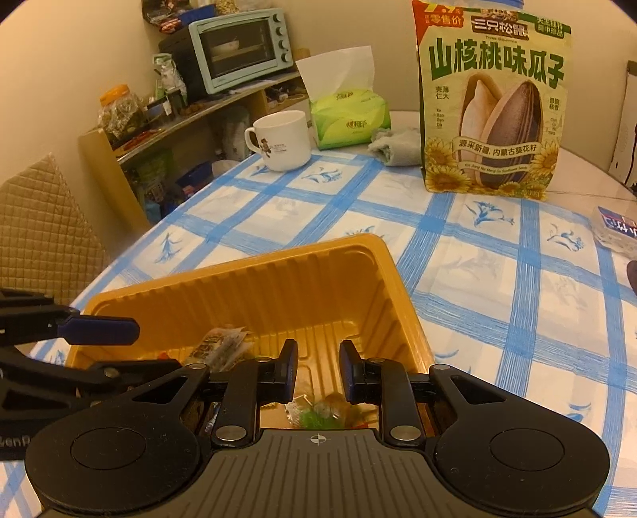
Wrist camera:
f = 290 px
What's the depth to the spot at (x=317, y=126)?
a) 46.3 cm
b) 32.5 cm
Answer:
a
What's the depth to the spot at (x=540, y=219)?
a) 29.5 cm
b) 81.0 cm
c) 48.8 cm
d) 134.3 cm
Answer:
a
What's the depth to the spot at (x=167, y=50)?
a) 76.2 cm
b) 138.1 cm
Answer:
a
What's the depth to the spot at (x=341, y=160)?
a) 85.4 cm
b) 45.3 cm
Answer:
b
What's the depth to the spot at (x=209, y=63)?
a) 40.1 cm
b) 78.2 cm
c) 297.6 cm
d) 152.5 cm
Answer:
b
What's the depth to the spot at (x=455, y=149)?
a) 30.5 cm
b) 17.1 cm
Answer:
a
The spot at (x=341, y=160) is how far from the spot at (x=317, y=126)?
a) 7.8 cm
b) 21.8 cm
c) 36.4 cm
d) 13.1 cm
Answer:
a
